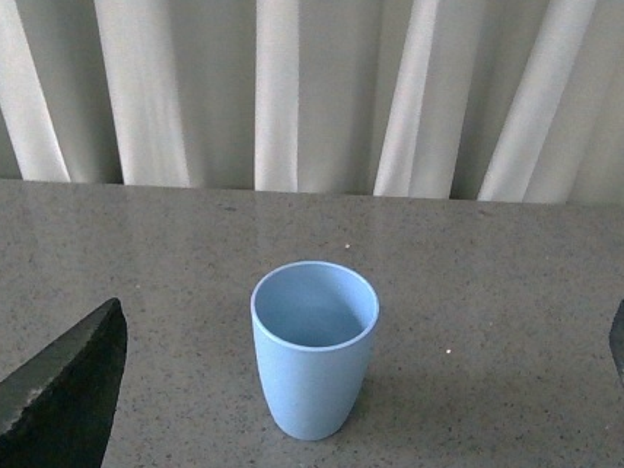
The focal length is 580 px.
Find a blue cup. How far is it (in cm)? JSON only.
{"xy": [312, 350], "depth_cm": 31.9}
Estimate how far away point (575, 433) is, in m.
0.39
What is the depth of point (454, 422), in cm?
40.1
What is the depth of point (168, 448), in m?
0.38
